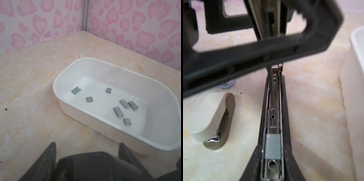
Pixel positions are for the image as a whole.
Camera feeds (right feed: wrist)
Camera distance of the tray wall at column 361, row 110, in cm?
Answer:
around 9.5 cm
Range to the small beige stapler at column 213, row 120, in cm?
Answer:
around 10.3 cm
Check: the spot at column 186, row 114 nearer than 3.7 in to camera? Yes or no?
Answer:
no
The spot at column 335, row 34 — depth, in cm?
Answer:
around 4.7 cm
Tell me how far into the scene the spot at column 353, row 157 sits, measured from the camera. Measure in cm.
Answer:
around 11.0 cm
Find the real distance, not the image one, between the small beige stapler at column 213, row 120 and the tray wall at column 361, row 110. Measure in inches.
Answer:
around 5.5 in
